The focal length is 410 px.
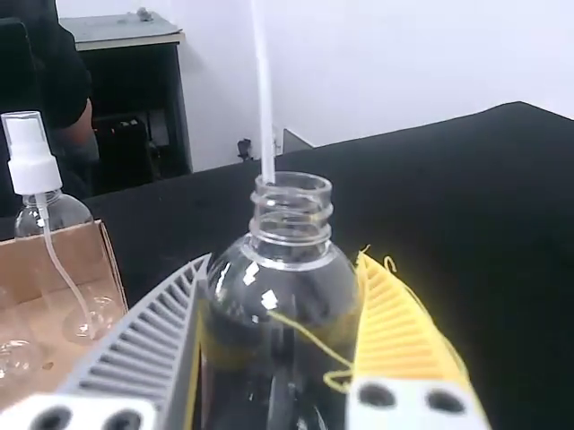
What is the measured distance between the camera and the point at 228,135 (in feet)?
5.284

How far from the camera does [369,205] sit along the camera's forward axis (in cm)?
47.1

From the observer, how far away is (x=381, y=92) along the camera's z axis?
3.196 feet

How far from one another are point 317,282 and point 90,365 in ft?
0.168

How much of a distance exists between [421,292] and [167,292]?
282mm

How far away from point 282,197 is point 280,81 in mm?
1236

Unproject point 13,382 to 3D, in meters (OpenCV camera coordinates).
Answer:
(-0.169, 0.112, 0.263)

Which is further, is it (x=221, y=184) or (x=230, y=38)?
(x=230, y=38)

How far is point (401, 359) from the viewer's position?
0.084 m

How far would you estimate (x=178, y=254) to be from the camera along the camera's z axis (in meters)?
0.390

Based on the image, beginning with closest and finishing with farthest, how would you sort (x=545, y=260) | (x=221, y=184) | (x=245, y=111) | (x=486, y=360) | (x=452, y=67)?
1. (x=486, y=360)
2. (x=545, y=260)
3. (x=221, y=184)
4. (x=452, y=67)
5. (x=245, y=111)

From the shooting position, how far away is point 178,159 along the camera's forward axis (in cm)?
160.2

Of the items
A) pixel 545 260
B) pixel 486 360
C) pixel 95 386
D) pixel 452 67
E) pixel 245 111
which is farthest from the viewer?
pixel 245 111

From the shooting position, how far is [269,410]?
99 millimetres

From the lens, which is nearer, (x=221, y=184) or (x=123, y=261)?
(x=123, y=261)

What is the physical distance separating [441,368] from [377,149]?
573 mm

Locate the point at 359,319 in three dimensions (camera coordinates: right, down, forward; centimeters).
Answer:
(2.1, 2.8, 10.2)

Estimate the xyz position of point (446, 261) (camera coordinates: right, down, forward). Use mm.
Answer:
(156, 48, 375)

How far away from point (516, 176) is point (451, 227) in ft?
0.586

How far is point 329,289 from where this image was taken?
0.322ft

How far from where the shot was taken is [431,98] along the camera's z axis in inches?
34.45

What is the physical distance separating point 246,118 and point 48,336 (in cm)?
136.3
